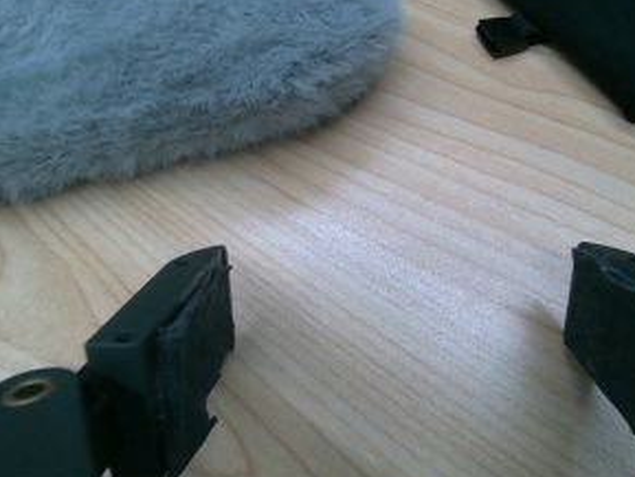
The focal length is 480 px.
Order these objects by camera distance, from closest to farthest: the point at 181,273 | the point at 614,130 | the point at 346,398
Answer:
1. the point at 181,273
2. the point at 346,398
3. the point at 614,130

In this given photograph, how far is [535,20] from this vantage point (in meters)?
0.143

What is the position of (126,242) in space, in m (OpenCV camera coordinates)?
(-0.046, 0.001, 0.121)

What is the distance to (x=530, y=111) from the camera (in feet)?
0.433

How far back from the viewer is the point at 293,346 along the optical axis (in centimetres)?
10.5

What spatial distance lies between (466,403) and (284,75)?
3.34 inches

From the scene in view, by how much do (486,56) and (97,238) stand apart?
4.81 inches

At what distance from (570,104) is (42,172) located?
143 millimetres

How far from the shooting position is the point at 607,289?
7.5cm

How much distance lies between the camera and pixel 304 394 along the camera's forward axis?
10.0 centimetres

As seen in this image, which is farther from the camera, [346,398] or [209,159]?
[209,159]

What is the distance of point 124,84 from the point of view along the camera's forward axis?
11.7 cm

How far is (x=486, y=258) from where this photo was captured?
0.111m

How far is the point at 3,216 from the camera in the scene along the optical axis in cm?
12.7

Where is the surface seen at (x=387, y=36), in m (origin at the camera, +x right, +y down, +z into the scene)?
(0.017, -0.049, 0.114)

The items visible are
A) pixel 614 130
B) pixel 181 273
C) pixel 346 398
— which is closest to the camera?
pixel 181 273

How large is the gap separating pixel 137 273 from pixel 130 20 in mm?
61

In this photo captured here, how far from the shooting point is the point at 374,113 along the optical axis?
0.136m

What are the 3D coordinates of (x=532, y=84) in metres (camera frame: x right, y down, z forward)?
(0.064, -0.046, 0.137)

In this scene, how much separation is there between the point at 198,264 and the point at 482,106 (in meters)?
0.096

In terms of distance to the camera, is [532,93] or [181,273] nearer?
[181,273]

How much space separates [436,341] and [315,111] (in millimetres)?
66

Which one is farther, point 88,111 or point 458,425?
point 88,111
